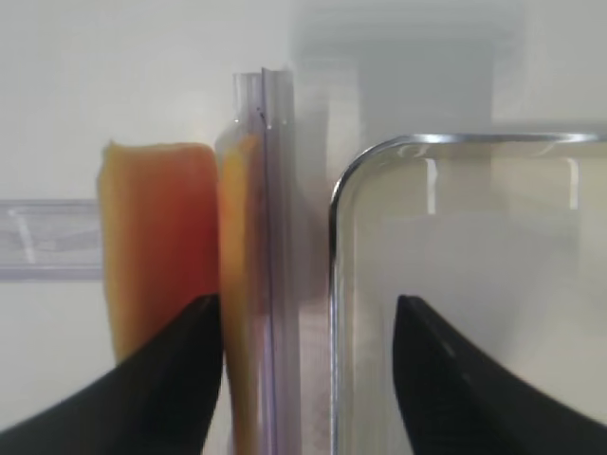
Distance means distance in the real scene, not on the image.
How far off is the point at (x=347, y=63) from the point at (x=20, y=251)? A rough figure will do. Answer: Around 6 in
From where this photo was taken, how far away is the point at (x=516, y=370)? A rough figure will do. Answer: Around 8 in
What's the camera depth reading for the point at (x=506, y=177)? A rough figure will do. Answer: Around 7 in
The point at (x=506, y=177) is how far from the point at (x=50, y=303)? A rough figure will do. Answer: Around 8 in
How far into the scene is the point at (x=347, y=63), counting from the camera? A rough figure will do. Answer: Around 7 in
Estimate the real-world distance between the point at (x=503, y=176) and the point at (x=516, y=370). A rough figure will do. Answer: Around 3 in
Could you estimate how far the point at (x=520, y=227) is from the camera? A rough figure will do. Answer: Around 8 in
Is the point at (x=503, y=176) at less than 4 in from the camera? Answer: No
